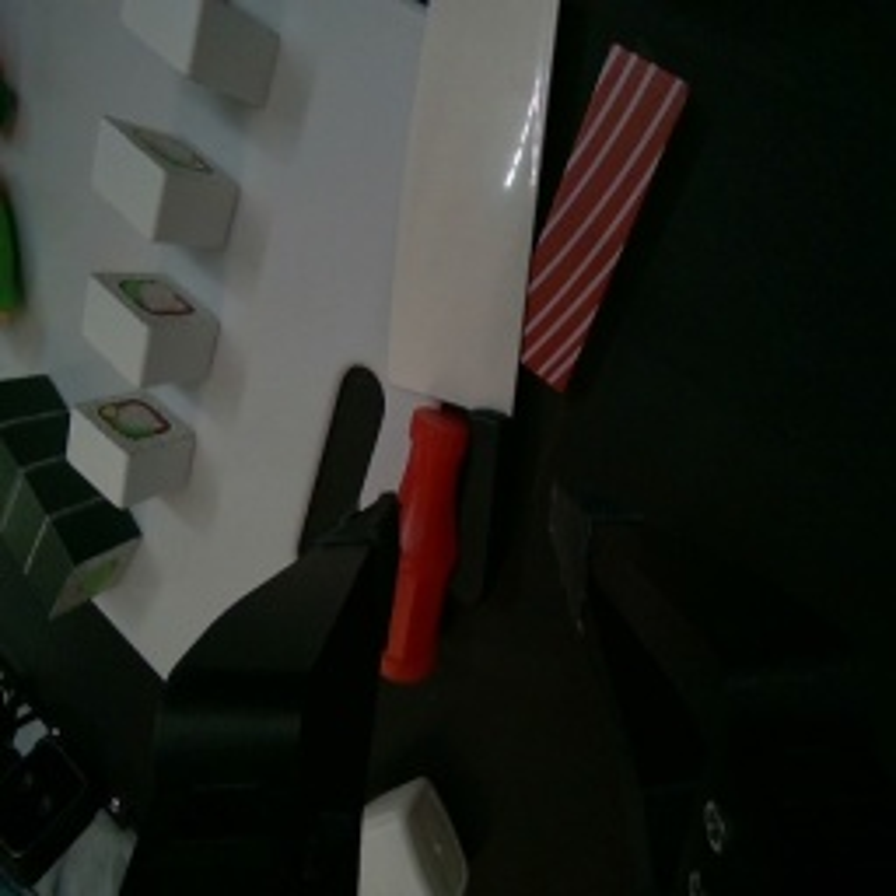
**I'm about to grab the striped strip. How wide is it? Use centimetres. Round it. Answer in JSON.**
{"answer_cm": 2}

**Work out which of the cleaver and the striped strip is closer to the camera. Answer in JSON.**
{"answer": "striped strip"}

